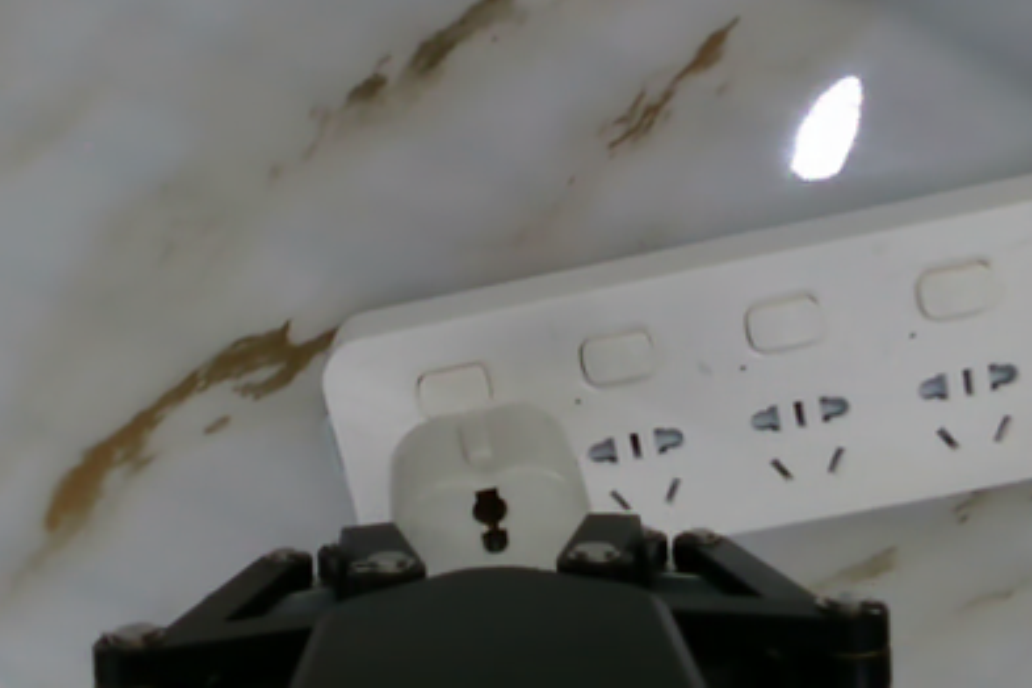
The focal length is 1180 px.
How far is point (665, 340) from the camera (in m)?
0.299
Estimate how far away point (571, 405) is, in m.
0.302
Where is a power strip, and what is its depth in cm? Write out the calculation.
Location: (894, 355)
Endpoints: (725, 239), (782, 523)
Size in the image = √((782 − 725)² + (523 − 239)²) = 290 px
True size ≈ 7.6 cm
Depth = focal length × true size ÷ size in the image = 1180 × 7.6 ÷ 290 = 30.9 cm
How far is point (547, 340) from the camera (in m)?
0.301
